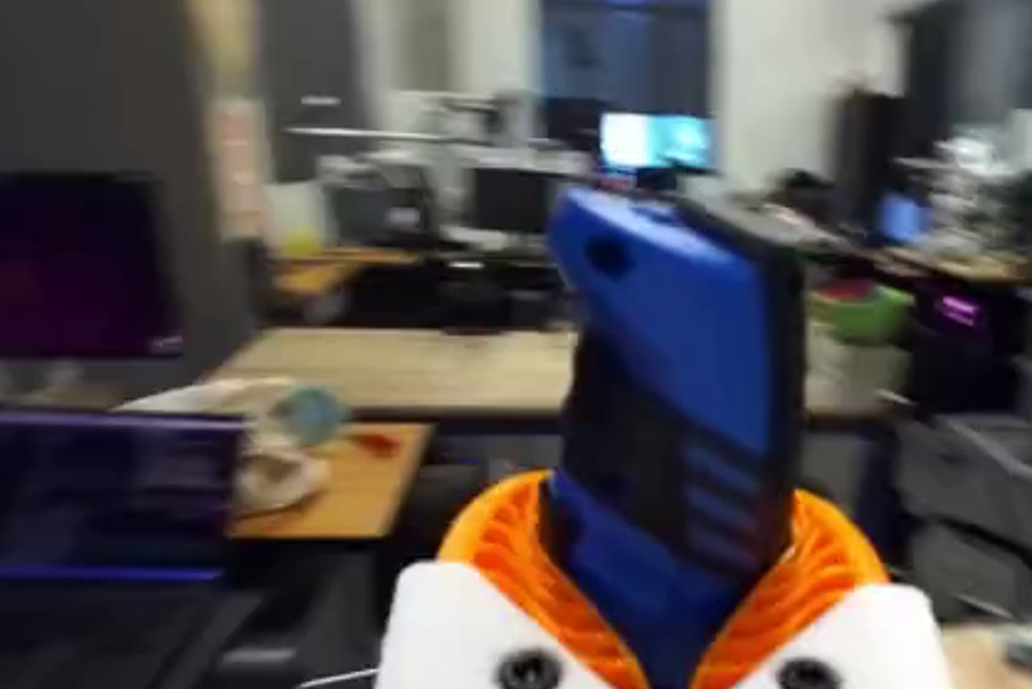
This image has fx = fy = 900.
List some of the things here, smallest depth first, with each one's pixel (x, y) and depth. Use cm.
- green bowl: [875, 317], 185.7 cm
- black computer monitor: [512, 201], 383.1 cm
- black computer monitor: [867, 124], 446.7 cm
- black computer monitor: [571, 122], 468.5 cm

